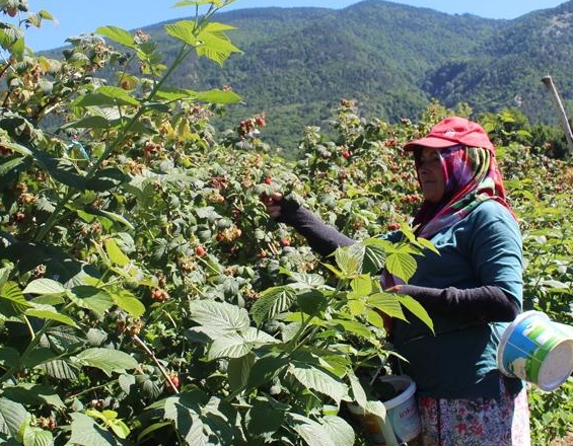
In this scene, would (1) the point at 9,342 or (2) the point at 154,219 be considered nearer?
(1) the point at 9,342

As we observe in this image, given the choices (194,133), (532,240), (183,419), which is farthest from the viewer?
(532,240)

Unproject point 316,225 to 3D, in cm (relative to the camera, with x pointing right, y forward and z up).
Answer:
(10, 274, -1)

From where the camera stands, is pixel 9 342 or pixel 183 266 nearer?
pixel 9 342

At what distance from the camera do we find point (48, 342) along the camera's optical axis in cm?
139

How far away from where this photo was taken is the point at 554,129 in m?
34.6

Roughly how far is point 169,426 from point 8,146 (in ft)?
2.77

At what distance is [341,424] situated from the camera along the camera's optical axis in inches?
73.5

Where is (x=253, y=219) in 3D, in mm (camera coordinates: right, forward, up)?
(-127, 3028, 14)

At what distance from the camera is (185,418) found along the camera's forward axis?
150 centimetres

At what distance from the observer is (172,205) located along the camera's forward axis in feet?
9.00

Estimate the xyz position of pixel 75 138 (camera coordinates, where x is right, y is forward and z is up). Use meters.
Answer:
(-0.62, 2.33, 0.25)

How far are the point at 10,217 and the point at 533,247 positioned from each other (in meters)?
3.19

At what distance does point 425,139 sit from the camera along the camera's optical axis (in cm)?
245

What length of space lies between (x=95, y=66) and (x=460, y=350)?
1442 millimetres

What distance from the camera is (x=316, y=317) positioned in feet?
5.07

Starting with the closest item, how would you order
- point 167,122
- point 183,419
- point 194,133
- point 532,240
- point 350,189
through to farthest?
point 183,419, point 167,122, point 194,133, point 350,189, point 532,240

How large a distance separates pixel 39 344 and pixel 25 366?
0.24 feet

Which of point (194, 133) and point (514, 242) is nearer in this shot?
point (514, 242)

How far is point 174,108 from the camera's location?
3141 mm

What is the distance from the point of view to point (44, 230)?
1.83m

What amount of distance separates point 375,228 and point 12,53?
1.73 meters

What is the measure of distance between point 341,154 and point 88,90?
204 cm
